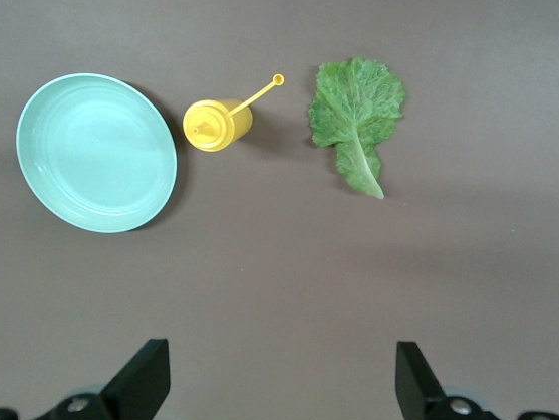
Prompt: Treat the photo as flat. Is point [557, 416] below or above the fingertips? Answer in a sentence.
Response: In the photo, point [557, 416] is below the fingertips.

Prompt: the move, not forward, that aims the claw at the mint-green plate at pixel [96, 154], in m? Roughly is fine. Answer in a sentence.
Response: To aim the arm at the mint-green plate, jog it 0.26 m left and 0.09 m up.

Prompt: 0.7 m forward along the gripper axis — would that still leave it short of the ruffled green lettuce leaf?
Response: No

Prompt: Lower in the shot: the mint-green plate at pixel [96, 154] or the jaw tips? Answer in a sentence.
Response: The jaw tips are lower in the shot.

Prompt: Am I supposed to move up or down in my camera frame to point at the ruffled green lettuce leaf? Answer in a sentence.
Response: To point straight at the ruffled green lettuce leaf, the robot's hand shifts in its camera picture up.

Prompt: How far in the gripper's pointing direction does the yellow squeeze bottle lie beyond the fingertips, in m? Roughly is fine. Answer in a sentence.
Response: To be level with the yellow squeeze bottle, the gripper must still advance 0.20 m.

